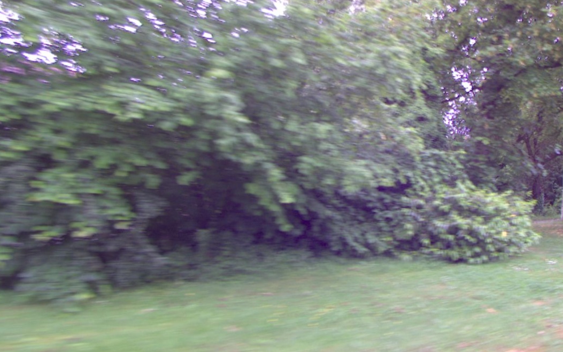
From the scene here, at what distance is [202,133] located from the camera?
263 inches

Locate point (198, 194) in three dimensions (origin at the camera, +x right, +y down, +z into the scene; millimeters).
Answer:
(-1497, 338, 10189)

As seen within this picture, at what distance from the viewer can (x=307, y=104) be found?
25.4 ft

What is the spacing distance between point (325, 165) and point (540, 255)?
20.1 feet

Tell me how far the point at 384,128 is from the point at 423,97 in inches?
71.0

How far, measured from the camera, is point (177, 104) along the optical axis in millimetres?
7483

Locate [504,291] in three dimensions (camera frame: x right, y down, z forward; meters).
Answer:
(3.15, 1.58, 7.09)

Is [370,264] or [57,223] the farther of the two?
[370,264]

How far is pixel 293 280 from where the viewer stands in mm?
7889

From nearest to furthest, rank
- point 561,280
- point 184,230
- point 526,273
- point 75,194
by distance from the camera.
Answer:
point 75,194
point 561,280
point 526,273
point 184,230

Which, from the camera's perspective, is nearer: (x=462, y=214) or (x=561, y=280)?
(x=561, y=280)

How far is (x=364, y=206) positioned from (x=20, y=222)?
6.82 metres

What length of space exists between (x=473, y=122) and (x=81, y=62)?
10.1 meters

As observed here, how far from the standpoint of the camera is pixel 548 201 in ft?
116

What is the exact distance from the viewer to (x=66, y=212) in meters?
6.45

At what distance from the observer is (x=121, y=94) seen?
20.4ft

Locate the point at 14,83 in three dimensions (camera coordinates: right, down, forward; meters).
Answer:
(-3.15, -1.04, 7.04)

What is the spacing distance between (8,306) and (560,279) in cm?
765

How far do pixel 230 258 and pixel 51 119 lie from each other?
335 cm

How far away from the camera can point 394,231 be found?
10172 mm

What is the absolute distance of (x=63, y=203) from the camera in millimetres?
6418

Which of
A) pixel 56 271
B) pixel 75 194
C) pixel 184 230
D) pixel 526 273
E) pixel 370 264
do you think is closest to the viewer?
pixel 75 194

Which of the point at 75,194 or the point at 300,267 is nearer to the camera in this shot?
the point at 75,194
